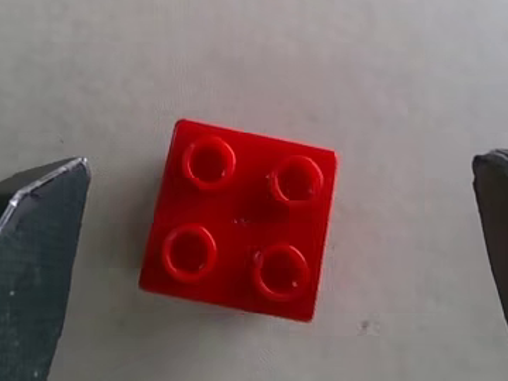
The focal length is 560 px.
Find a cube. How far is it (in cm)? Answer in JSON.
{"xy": [246, 218], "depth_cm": 10.2}
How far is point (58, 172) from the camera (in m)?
0.09
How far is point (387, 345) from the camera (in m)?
0.12
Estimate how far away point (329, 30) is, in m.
0.15
